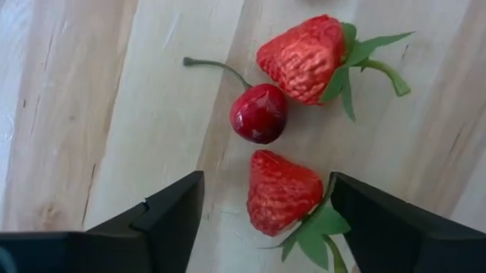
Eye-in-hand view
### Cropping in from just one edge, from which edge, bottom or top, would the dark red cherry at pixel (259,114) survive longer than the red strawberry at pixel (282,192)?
bottom

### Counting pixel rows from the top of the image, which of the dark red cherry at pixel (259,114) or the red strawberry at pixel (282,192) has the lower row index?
the dark red cherry

